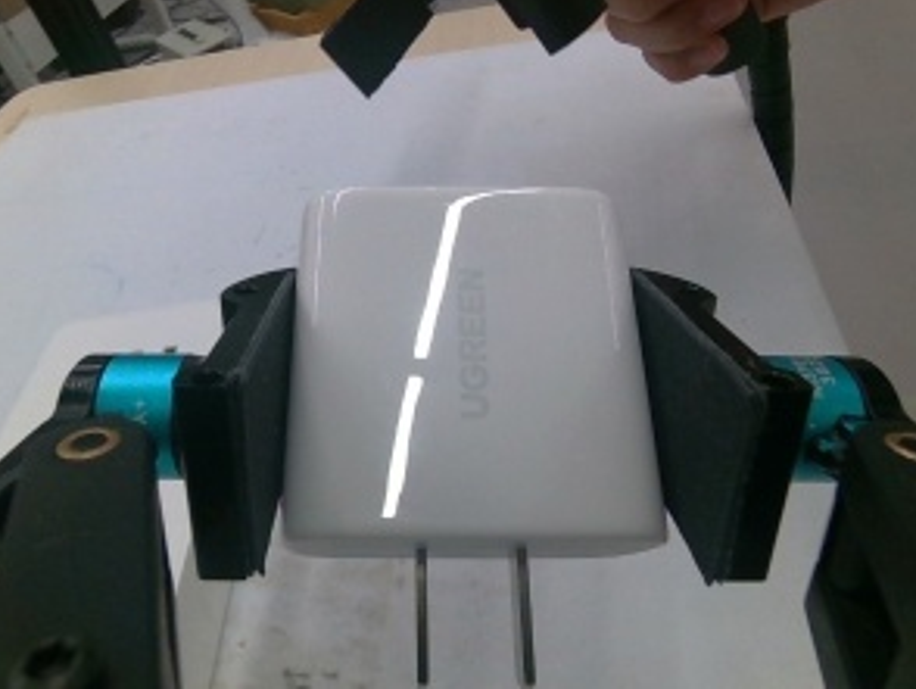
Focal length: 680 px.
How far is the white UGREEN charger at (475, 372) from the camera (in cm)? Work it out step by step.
Real size ≈ 4.4 cm
Edge pixels: (475, 191), (475, 547)
Apparent size = 547 - 191 = 356 px
Depth = focal length * real size / apparent size = 680 * 4.4 / 356 = 8.4 cm
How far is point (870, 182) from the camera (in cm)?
120.5
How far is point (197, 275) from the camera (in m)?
0.329
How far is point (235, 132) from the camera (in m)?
0.431
